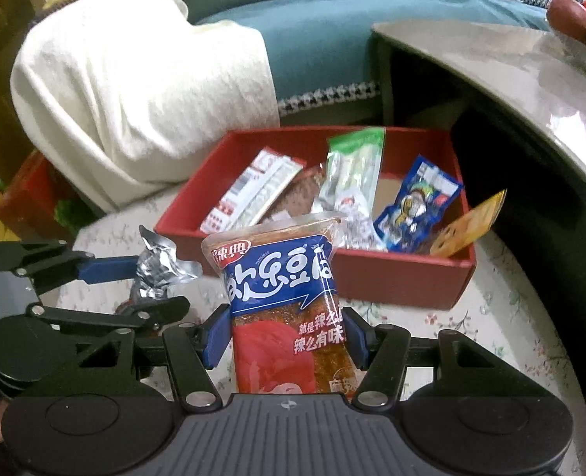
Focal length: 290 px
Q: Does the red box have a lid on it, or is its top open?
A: The red box's top is open.
Q: am i right that the blue-and-red snack bag @ 285,289 is further from camera than the surface at 283,46
(yes/no)
A: no
Q: How far into the scene is the point @ 159,267, counting from the camera, in centimeters? Number only.
A: 17.8
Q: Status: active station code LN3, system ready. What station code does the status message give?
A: The station code is LN3.
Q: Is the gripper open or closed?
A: The gripper's jaws are apart, with a snack bag between them.
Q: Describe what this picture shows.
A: A black and blue robot gripper is at a blue, red and white snack bag in front of a red box of packets, on a white cloth with small flowers.
